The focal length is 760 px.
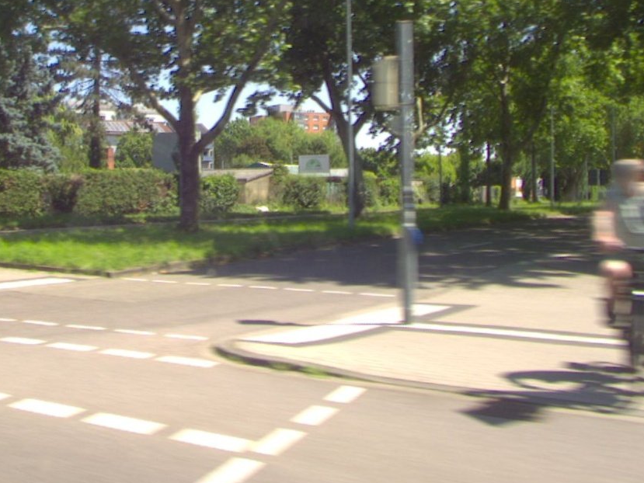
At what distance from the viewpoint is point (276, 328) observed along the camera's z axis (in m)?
9.40

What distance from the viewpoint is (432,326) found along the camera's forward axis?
386 inches

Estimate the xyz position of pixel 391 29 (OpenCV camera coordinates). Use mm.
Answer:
(2925, -8836, 34027)

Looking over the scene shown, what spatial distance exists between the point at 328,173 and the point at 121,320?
215ft

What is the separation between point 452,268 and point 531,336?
8.43 metres

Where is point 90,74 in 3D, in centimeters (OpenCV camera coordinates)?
(-1444, -1007, 4577)

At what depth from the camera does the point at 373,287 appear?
45.5 ft

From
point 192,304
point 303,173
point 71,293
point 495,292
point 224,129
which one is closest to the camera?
point 192,304

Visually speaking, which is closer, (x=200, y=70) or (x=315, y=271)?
(x=315, y=271)

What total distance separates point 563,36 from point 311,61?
2143 centimetres

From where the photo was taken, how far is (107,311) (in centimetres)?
1030

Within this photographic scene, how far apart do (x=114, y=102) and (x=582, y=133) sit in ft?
142

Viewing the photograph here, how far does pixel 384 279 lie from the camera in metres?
15.3

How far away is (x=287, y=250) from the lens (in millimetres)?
21086

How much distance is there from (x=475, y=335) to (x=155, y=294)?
532 cm

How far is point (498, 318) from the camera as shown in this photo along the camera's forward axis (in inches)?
415

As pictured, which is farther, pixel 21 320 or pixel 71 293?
pixel 71 293

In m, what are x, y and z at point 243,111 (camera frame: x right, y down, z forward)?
(-2.44, -3.90, 23.76)

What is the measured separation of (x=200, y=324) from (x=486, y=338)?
10.8 ft

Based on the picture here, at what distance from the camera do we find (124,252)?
1698cm

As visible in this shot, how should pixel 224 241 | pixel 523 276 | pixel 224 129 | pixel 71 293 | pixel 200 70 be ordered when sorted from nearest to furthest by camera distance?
1. pixel 71 293
2. pixel 523 276
3. pixel 224 241
4. pixel 200 70
5. pixel 224 129

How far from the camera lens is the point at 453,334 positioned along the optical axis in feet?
30.4

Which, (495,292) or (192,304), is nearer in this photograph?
(192,304)
